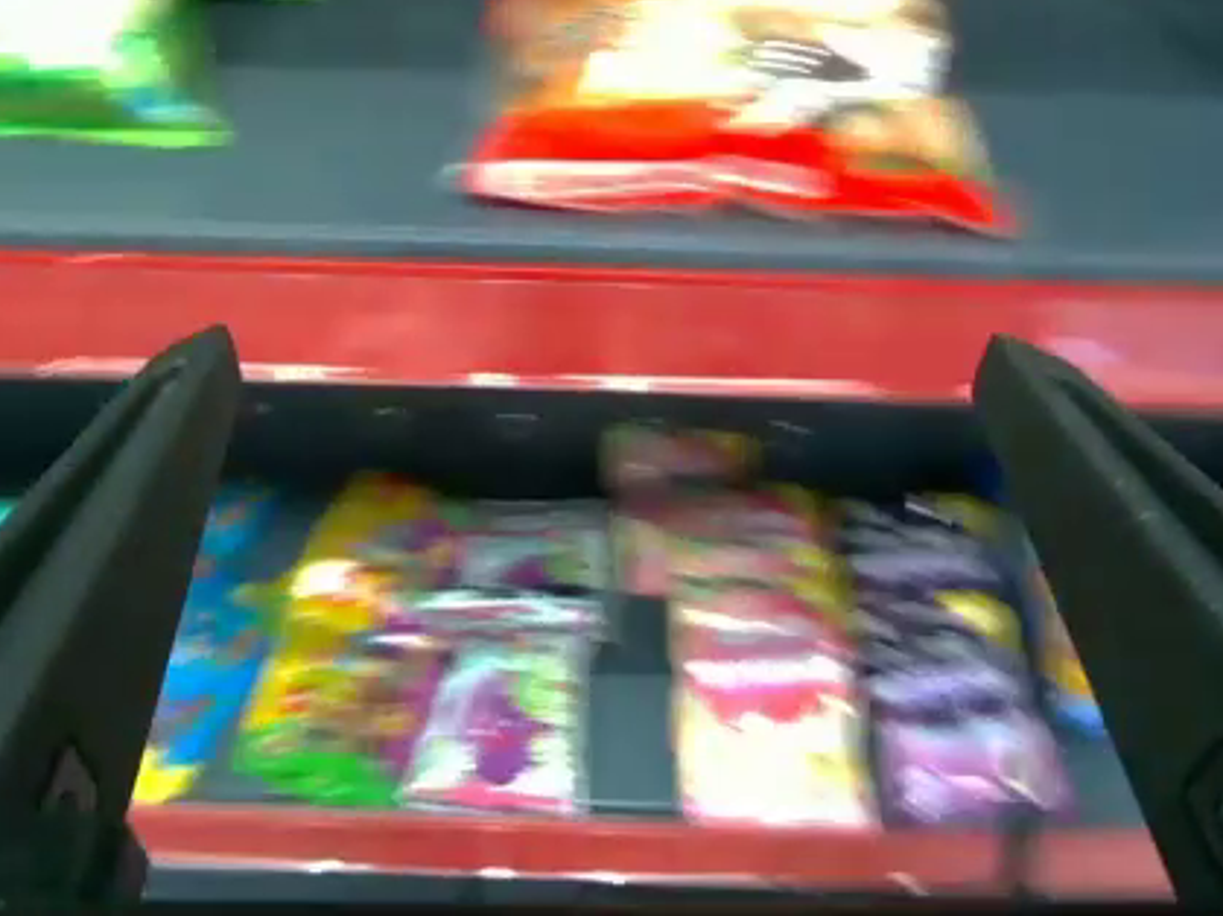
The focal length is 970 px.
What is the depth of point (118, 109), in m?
0.348
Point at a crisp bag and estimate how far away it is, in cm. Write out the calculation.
Pixel: (722, 27)
Opposite edges: (503, 49), (947, 49)
Size in the image = 947 - 503 = 444 px
Physical size: about 15.0 cm
Depth = focal length * physical size / size in the image = 970 * 15.0 / 444 = 32.8 cm
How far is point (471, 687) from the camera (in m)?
0.619
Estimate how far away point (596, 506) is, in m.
0.747
